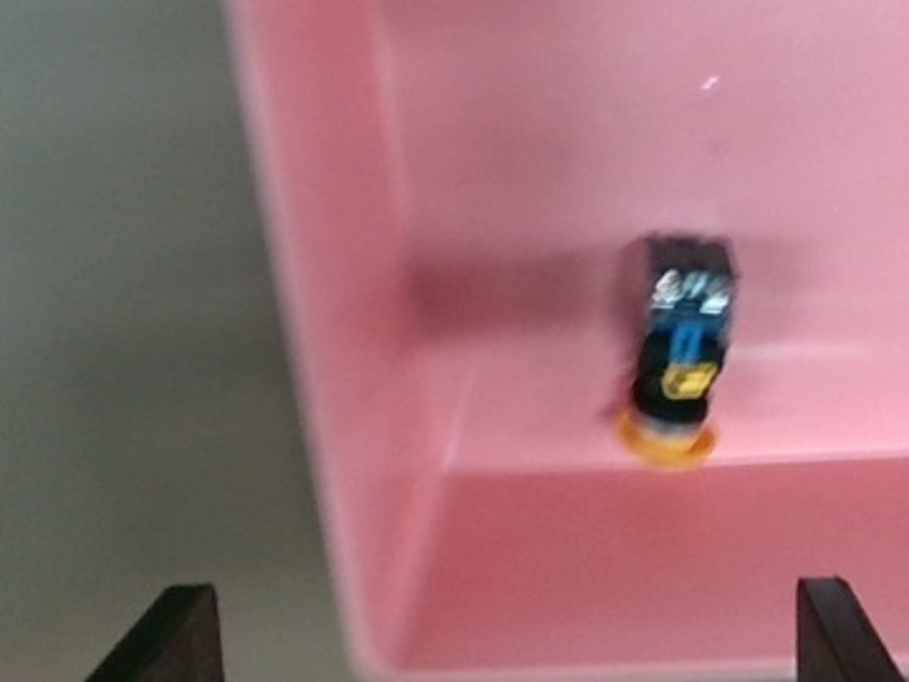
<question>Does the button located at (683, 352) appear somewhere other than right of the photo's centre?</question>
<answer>No</answer>
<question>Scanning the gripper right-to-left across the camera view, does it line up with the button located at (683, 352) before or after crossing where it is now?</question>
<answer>Before</answer>
